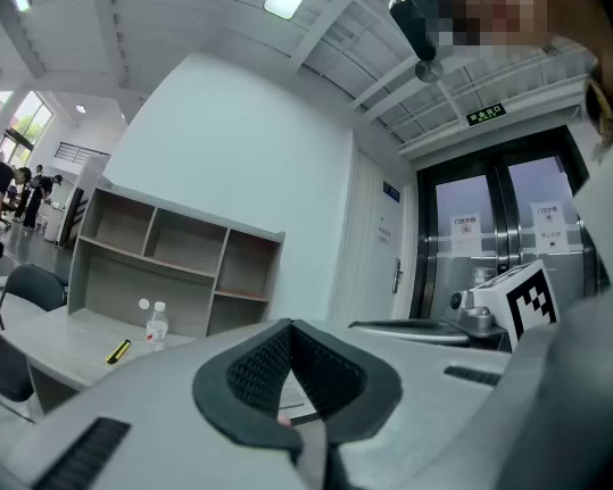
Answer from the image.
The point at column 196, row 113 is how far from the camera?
Approx. 684 millimeters
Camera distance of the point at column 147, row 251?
Approx. 518 millimeters
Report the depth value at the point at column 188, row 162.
Approx. 680 millimeters
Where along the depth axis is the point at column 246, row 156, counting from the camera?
Approx. 839 millimeters
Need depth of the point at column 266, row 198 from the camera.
Approx. 895 millimeters
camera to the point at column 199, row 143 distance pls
Approx. 705 millimeters
